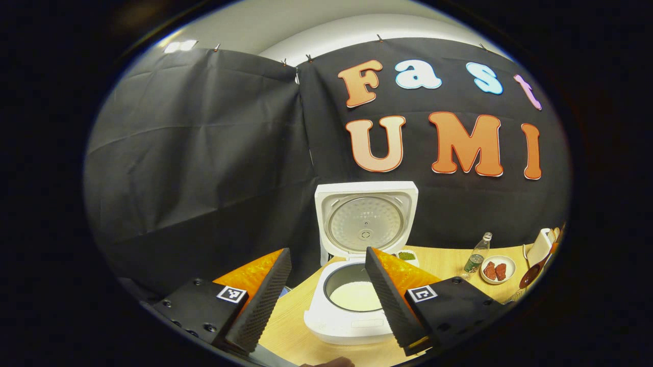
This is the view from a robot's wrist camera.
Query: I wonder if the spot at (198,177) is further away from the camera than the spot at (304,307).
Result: Yes.
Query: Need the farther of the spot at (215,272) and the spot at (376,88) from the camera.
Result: The spot at (376,88).
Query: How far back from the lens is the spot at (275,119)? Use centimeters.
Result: 81.5 centimeters.
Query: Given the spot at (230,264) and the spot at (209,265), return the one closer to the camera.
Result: The spot at (209,265).
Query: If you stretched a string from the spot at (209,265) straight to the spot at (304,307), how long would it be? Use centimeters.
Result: 45.4 centimeters.
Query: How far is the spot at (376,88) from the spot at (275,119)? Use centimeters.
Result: 58.4 centimeters.
